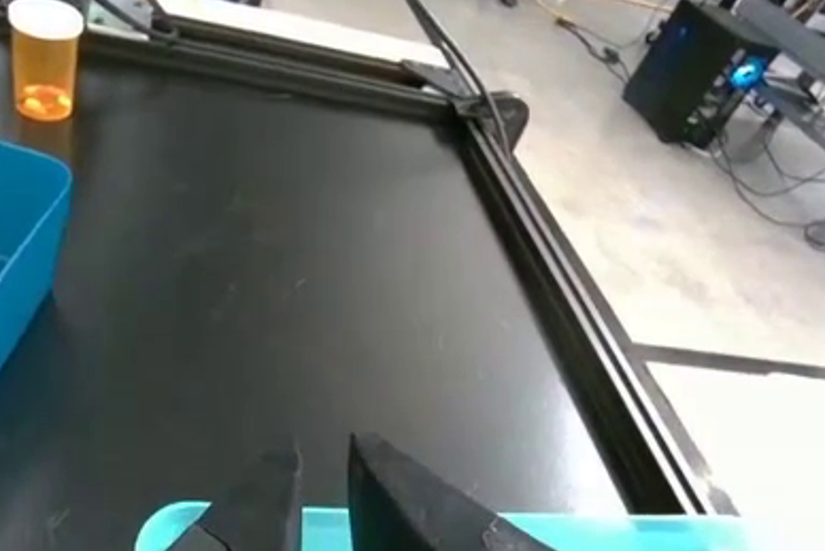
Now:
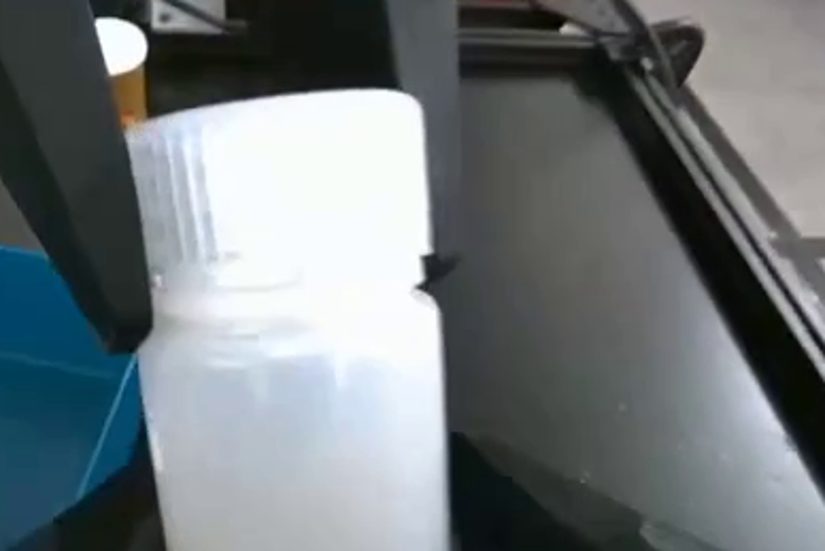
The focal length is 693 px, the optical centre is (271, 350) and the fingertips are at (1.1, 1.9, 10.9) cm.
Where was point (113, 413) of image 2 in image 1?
[31, 237]
